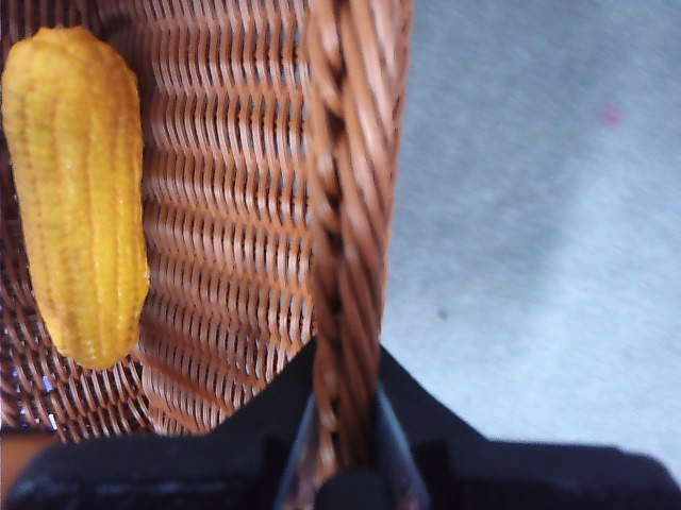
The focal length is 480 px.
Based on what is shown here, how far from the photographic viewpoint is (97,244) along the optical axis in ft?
0.61

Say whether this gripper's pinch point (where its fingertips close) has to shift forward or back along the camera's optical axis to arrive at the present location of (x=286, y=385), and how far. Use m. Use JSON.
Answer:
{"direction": "back", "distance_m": 0.037}

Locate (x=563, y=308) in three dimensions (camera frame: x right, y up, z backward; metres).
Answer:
(0.119, -0.031, -0.268)

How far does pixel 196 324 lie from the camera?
20.2 centimetres

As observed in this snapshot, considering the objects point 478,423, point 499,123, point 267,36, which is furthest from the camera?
point 478,423

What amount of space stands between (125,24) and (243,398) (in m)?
0.16

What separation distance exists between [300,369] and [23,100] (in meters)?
0.14

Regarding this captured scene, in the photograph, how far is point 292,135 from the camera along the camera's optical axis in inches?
6.44

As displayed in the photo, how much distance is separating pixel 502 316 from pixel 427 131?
113mm

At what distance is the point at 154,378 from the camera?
22.2 centimetres

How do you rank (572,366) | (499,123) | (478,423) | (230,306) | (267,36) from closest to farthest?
(267,36)
(230,306)
(499,123)
(572,366)
(478,423)

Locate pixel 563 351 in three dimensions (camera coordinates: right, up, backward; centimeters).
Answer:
(12.2, -5.6, -27.5)

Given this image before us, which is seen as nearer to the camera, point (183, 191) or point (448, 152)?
point (183, 191)

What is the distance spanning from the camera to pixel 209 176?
0.18m

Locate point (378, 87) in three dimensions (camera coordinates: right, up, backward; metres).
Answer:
(0.005, 0.029, -0.082)

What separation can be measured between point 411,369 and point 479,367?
1.59 inches

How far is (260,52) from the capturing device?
165mm

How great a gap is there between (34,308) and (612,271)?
0.29 metres

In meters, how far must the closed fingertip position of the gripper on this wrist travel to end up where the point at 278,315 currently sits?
0.05

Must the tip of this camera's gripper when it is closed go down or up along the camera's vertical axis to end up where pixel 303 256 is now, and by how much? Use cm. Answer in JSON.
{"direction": "up", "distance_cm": 2.5}

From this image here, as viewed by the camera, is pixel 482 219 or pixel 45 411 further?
pixel 482 219

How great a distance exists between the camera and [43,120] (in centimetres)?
16.8

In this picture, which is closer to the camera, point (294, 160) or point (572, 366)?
point (294, 160)

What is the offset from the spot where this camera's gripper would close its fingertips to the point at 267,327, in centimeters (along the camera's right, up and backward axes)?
(-3.1, -0.3, -5.0)

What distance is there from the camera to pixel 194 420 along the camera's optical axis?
211mm

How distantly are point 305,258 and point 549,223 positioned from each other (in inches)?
6.01

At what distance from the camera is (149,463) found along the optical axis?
0.177ft
